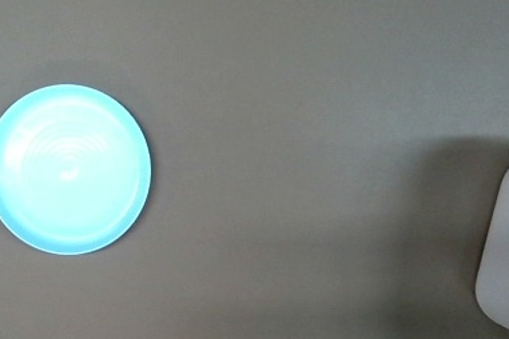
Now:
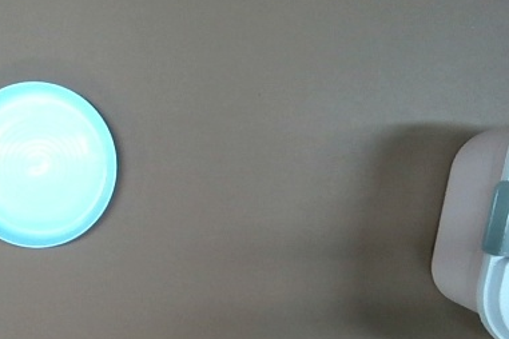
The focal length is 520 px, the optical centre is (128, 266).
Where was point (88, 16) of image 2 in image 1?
[126, 18]
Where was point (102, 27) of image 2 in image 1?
[139, 29]
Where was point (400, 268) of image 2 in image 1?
[441, 287]
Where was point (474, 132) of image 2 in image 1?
out of view
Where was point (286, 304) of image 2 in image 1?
[320, 320]
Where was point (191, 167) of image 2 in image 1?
[227, 176]
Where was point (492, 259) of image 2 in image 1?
out of view
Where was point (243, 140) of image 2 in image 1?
[282, 149]
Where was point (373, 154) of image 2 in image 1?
[418, 167]
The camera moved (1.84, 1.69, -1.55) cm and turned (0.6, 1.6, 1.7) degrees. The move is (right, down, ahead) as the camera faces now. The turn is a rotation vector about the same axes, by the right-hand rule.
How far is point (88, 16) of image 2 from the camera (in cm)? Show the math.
In image 1: (126, 18)
Lens distortion: small
Corrected for the turn = (126, 18) rotated by (-0.6, -1.6, -1.7) degrees = (104, 25)
Shift in x = 104 - 88 = 16 px
Pixels from centre = 104 - 128 = -24 px
Depth = (focal length * move right - pixels from centre * move ahead) / shift = (520 * 1.84 - (-24) * (-1.55)) / 16 = (956.8 - 37.2) / 16 = 919.6 / 16 = 57.5 cm
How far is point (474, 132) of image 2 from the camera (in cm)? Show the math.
In image 1: out of view, so can't triangulate
Depth by eye ≈ 58.4 cm
